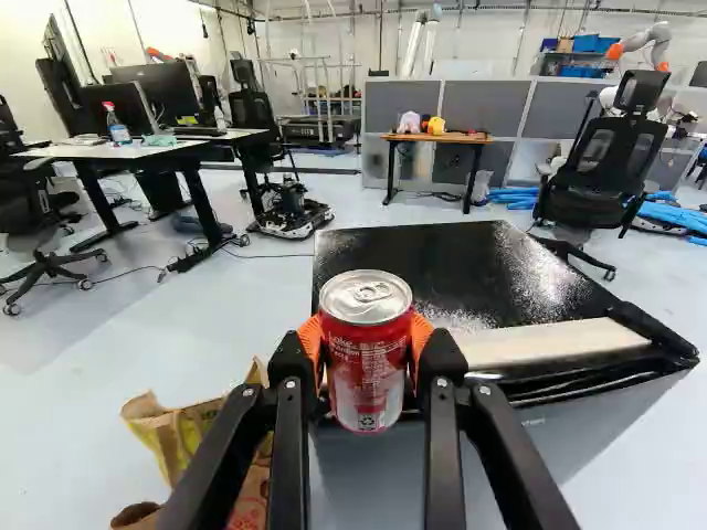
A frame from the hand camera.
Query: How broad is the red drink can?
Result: 0.05 m
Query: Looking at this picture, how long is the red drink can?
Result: 0.12 m
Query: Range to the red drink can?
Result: 0.16 m
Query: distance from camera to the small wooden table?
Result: 2.43 m
